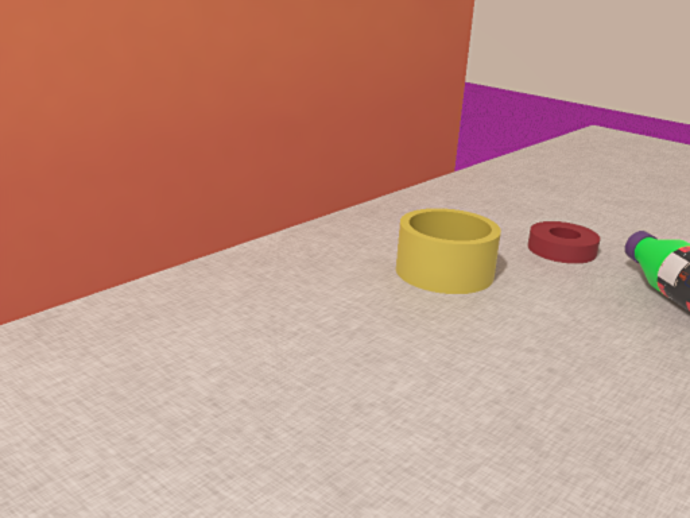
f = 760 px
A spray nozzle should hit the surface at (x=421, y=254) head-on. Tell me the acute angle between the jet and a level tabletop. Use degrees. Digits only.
0
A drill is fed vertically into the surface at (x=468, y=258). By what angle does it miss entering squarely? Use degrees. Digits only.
90
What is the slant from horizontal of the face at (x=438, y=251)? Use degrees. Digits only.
90
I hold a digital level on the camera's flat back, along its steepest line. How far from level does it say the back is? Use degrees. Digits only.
67
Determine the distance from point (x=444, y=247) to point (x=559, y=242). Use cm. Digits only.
16.1
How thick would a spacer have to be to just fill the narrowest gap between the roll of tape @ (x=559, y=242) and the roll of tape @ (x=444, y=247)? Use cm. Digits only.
6.9
